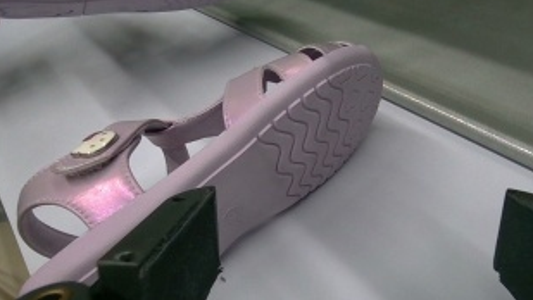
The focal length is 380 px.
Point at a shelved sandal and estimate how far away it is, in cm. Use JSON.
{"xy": [288, 131], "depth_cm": 14.8}
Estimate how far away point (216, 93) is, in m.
0.270
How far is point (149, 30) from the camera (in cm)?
35.7
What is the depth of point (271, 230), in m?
0.185
